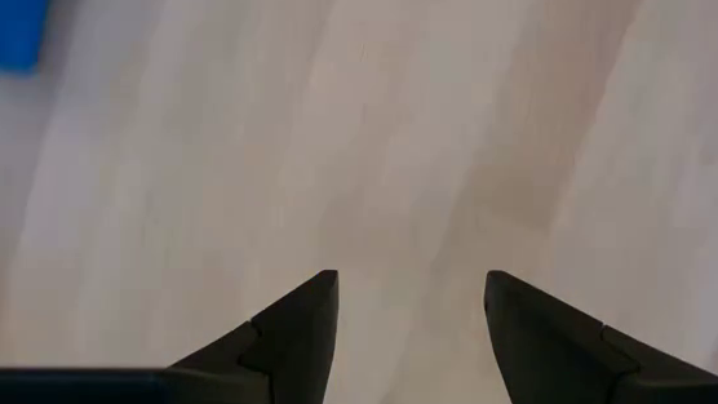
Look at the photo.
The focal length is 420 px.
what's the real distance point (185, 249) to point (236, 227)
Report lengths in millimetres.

34 mm

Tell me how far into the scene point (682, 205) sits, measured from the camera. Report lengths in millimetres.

198 mm

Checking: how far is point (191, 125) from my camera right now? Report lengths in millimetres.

235 mm

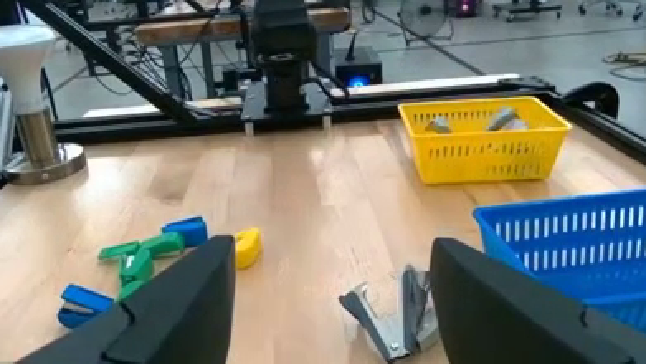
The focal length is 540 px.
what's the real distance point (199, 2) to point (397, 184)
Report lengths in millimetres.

1372 mm

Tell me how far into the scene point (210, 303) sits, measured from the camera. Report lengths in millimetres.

85 mm

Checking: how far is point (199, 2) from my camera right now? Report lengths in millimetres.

1719 mm

